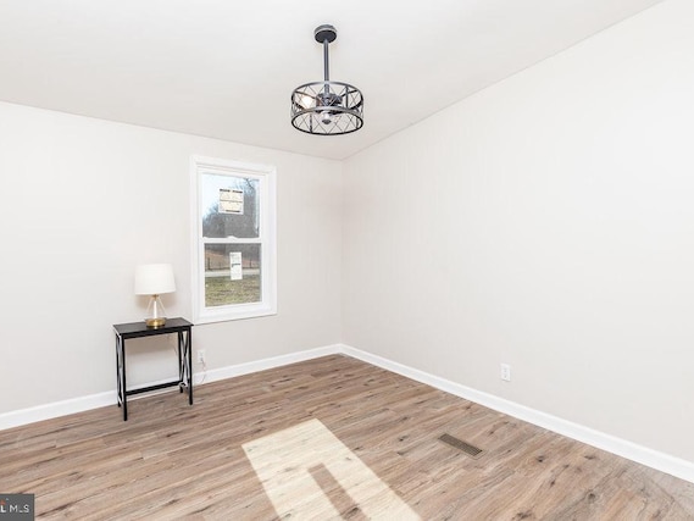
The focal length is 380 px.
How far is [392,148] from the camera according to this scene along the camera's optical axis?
383cm

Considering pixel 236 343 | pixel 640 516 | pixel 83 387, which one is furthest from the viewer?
pixel 236 343

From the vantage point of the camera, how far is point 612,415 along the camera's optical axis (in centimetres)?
236

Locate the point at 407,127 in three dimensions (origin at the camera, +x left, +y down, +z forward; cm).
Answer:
(-59, -128, 365)

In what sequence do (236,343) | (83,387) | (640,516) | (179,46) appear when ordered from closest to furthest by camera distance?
(640,516)
(179,46)
(83,387)
(236,343)

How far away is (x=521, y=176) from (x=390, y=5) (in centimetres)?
148

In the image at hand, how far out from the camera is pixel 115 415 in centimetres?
289

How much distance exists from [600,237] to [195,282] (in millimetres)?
3238

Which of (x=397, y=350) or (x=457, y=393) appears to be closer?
(x=457, y=393)

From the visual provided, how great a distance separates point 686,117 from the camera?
205cm

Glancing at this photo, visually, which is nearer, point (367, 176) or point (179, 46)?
point (179, 46)

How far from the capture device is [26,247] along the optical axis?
2.72 m

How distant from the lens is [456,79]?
112 inches

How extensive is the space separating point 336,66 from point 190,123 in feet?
4.78

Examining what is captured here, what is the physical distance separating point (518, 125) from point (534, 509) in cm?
242

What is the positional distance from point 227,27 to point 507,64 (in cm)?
188

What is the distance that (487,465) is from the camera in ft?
7.30

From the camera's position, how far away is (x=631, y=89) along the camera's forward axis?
223 centimetres

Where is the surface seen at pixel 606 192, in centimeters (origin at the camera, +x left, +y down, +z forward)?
(-159, -42, 234)

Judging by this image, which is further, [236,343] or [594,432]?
[236,343]

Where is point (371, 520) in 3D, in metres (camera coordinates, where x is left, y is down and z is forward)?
(-0.11, 1.23, 1.78)

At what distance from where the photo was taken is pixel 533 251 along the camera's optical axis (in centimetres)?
272

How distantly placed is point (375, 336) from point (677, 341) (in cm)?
256
